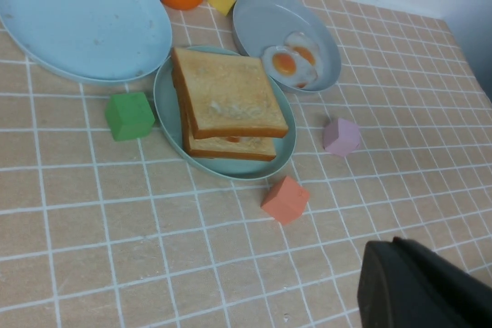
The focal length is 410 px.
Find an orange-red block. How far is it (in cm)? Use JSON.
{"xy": [286, 199], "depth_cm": 45.0}
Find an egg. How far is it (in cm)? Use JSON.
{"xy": [286, 66], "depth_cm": 58.3}
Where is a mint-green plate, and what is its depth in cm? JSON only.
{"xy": [233, 169], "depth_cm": 47.6}
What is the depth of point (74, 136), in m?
0.41
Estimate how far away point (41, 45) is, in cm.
43.3
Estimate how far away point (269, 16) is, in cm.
63.7
